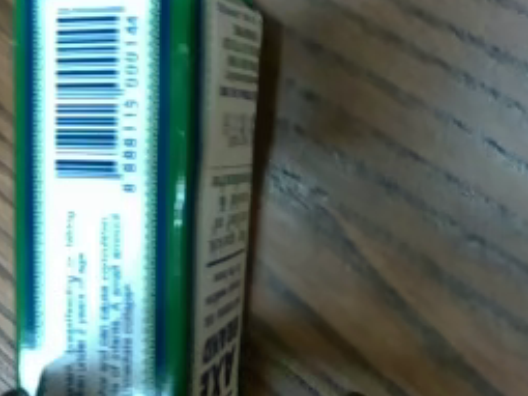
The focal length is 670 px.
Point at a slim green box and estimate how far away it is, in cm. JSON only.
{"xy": [137, 30], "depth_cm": 8.9}
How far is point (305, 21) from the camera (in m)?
0.115
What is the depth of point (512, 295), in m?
0.109
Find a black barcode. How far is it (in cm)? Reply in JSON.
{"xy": [88, 27], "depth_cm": 9.1}
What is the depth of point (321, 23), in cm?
11.4
